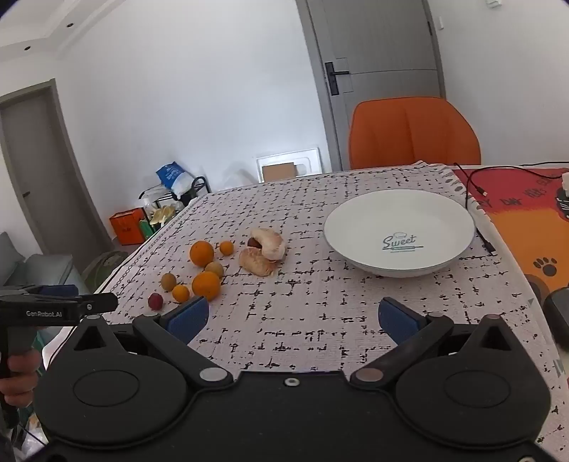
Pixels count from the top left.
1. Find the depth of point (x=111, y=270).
Maybe 203.1 centimetres.
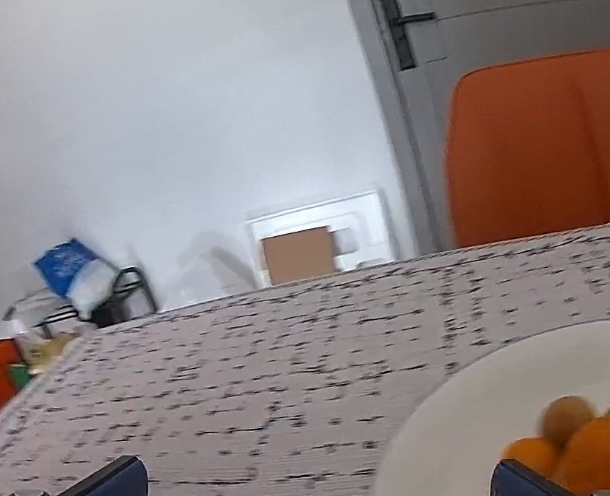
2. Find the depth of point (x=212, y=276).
Maybe 175.6 centimetres.
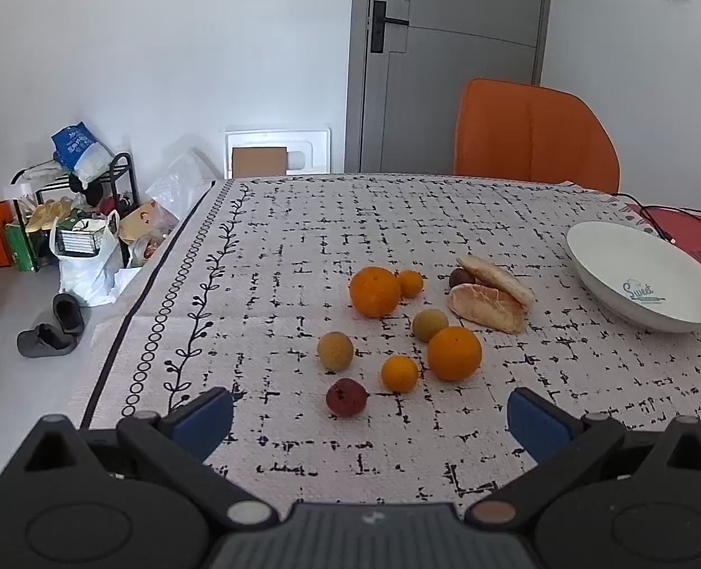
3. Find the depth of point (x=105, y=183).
Maybe 164.8 centimetres.
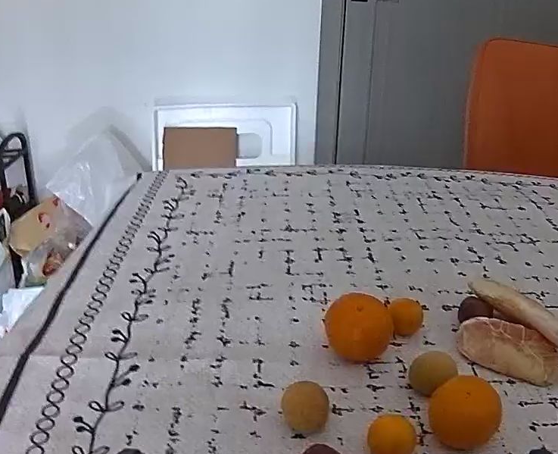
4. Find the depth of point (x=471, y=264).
Maybe 44.3 centimetres.
